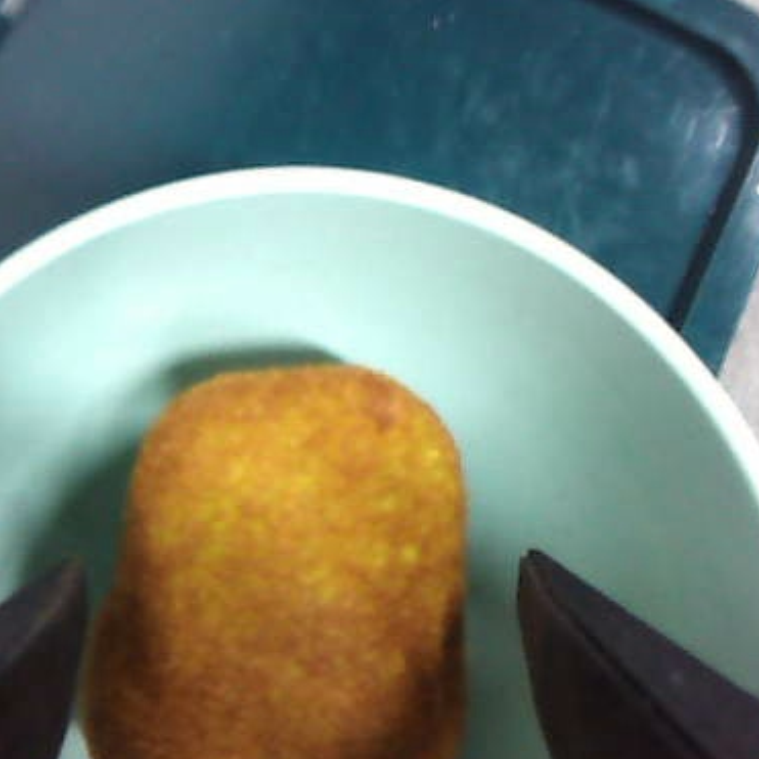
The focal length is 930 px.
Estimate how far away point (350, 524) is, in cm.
11.9
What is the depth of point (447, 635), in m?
0.12
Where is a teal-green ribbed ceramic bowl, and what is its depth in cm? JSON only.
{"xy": [616, 402], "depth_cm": 12.7}
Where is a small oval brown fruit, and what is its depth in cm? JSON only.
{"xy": [279, 604], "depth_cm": 11.5}
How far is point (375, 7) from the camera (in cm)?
19.4
